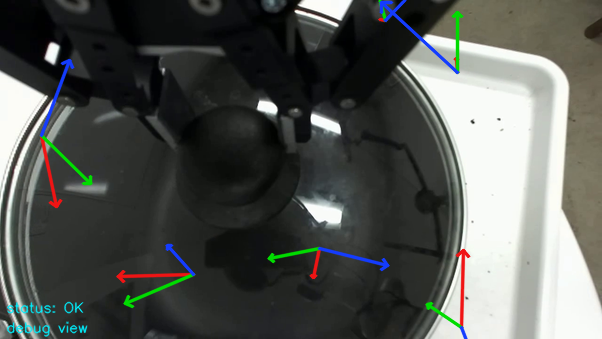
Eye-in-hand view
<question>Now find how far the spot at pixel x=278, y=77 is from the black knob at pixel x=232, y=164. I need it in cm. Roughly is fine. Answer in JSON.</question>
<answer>{"answer_cm": 6}</answer>
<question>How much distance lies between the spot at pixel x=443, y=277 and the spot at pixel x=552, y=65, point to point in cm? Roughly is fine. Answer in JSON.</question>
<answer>{"answer_cm": 26}</answer>
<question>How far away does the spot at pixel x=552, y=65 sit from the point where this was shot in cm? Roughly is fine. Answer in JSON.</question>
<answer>{"answer_cm": 33}</answer>
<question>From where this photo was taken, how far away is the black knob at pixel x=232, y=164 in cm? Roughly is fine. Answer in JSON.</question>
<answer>{"answer_cm": 15}</answer>
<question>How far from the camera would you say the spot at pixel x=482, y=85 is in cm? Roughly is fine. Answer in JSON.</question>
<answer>{"answer_cm": 36}</answer>
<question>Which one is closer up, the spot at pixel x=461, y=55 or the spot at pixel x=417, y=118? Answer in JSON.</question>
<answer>{"answer": "spot at pixel x=417, y=118"}</answer>
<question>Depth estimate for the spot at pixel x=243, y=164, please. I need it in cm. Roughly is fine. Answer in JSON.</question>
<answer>{"answer_cm": 15}</answer>
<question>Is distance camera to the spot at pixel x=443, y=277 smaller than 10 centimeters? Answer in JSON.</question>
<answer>{"answer": false}</answer>
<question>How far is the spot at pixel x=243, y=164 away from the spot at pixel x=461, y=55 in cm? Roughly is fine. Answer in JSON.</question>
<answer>{"answer_cm": 30}</answer>
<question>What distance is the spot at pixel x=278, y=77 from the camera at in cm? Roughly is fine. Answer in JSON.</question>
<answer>{"answer_cm": 10}</answer>
